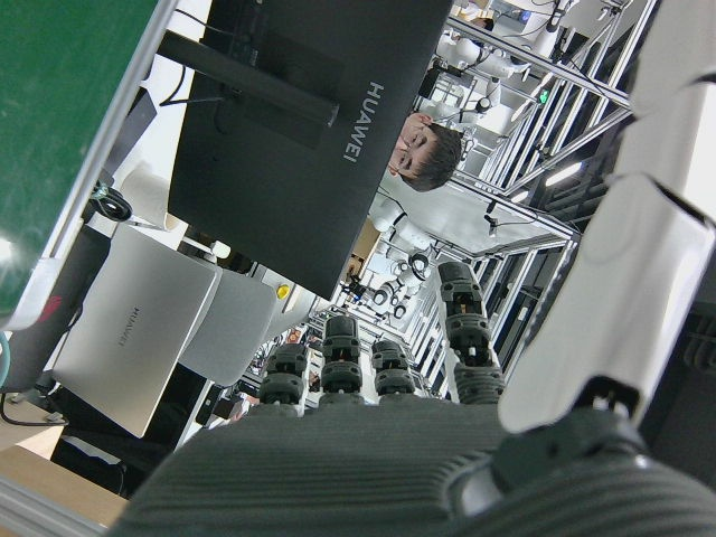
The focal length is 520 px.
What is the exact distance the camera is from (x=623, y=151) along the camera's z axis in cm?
7.7

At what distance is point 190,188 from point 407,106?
37.8 centimetres

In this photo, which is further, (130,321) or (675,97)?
(130,321)

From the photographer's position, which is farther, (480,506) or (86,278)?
(86,278)

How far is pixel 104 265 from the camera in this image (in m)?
0.88

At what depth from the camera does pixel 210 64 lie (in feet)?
2.09

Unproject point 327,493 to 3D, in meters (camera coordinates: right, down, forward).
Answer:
(-0.005, 0.033, 0.077)

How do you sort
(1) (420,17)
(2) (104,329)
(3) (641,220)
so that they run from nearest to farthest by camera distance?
1. (3) (641,220)
2. (1) (420,17)
3. (2) (104,329)

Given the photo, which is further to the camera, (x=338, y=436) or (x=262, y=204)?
(x=262, y=204)

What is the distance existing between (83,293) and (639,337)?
90.0cm

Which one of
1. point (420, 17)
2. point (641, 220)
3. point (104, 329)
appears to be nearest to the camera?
point (641, 220)

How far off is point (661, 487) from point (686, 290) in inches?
1.00

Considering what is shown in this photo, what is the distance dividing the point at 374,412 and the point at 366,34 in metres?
0.65

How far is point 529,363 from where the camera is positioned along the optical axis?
0.08m

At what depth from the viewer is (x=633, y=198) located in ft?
0.23

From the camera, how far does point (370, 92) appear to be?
679 millimetres

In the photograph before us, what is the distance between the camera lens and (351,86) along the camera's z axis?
0.68m

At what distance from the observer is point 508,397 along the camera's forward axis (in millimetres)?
81

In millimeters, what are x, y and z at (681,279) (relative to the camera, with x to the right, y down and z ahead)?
(43, 1, 68)

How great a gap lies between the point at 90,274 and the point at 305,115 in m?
0.44

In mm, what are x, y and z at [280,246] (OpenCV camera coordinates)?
(-123, -40, 804)

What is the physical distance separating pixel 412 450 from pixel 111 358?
3.047 feet

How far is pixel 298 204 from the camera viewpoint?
2.505 ft
